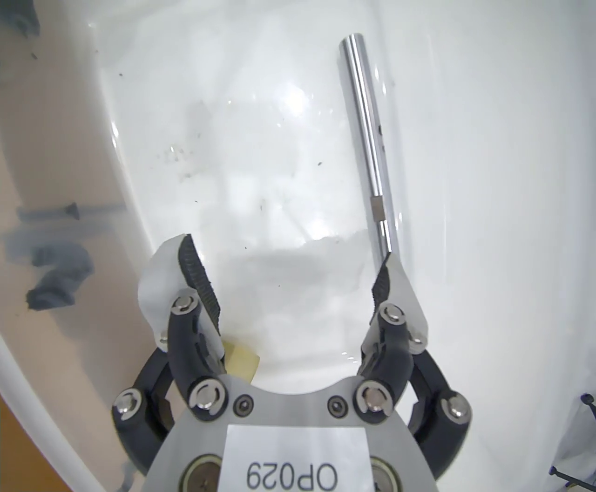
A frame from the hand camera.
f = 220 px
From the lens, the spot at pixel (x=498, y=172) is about 138 mm away.
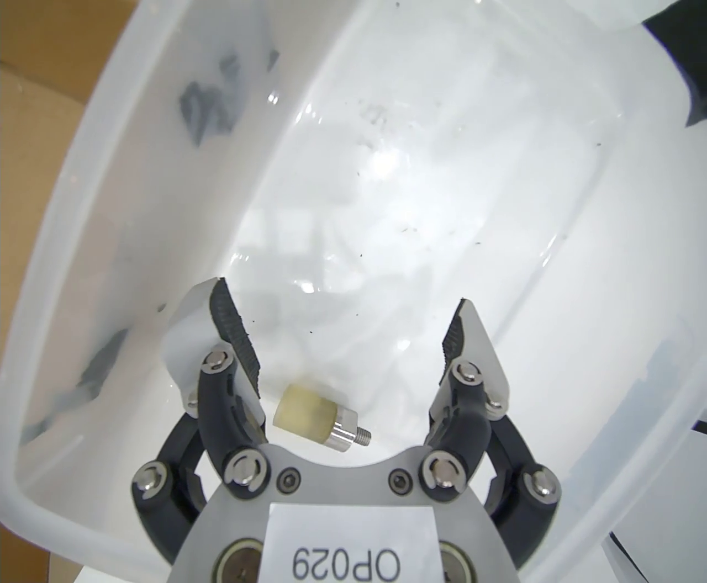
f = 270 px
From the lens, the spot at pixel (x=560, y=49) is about 139 mm away.
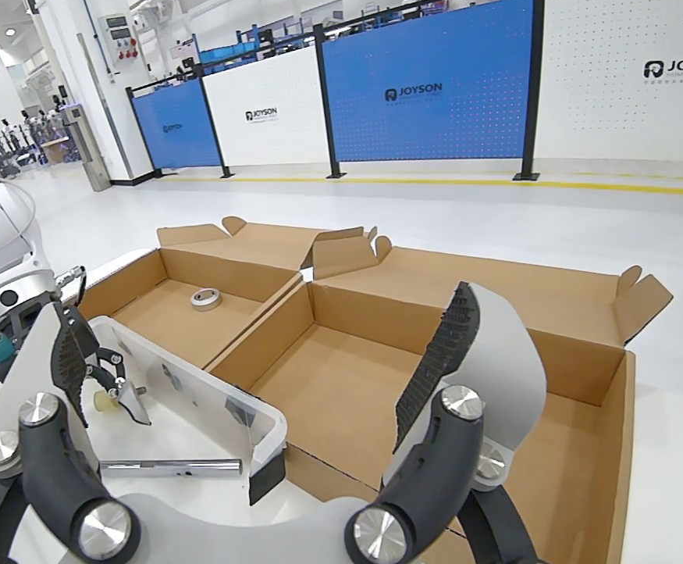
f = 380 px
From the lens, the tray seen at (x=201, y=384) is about 323 mm away.
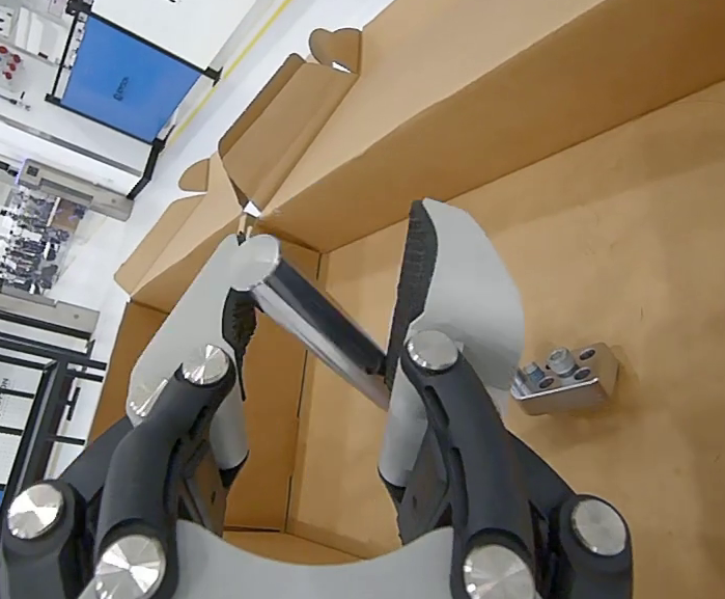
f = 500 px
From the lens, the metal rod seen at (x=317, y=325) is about 115 mm away.
